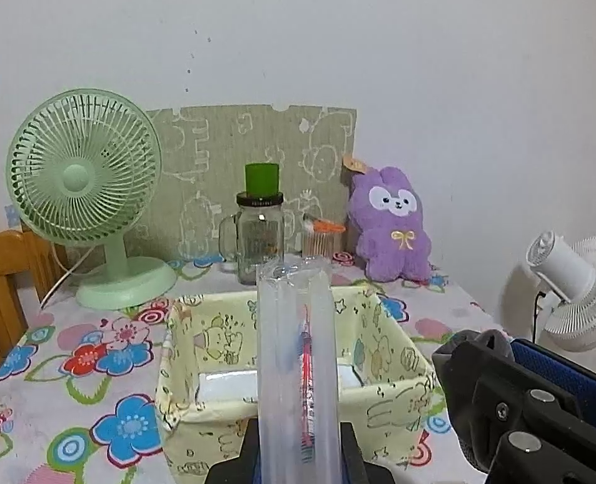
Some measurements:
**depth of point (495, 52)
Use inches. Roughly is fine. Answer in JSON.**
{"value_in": 27}

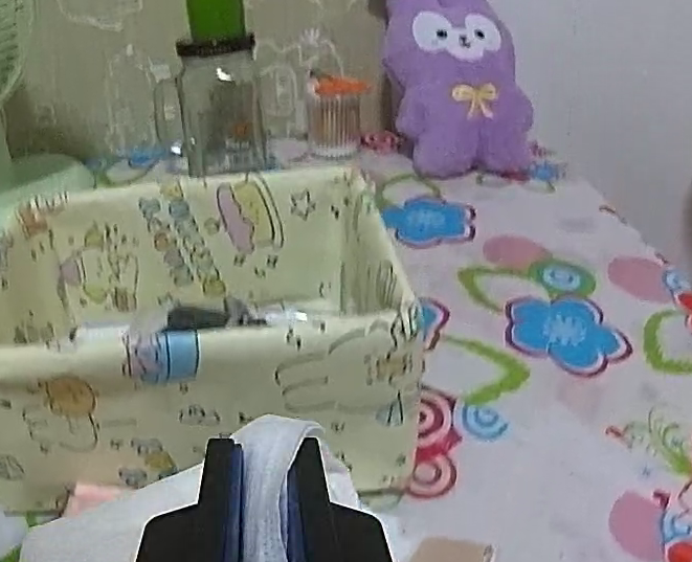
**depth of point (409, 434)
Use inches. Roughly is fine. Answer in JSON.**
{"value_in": 10}

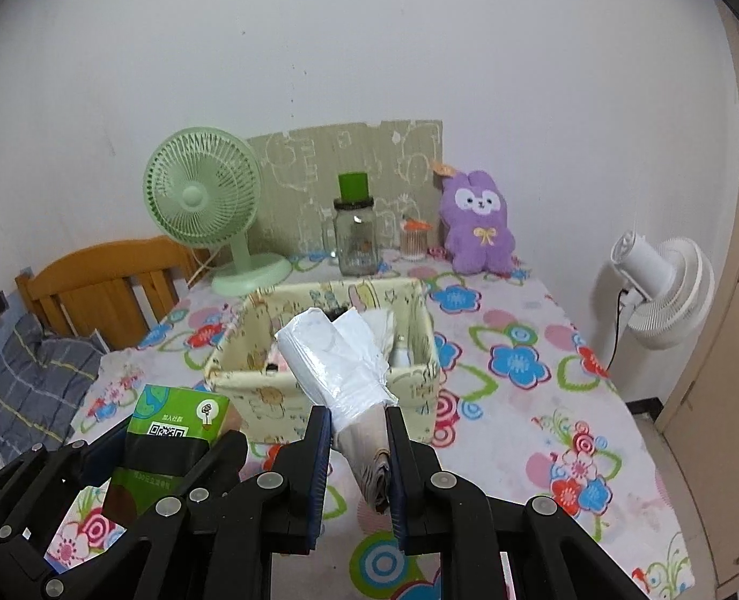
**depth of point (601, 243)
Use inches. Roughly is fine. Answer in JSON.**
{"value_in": 27}

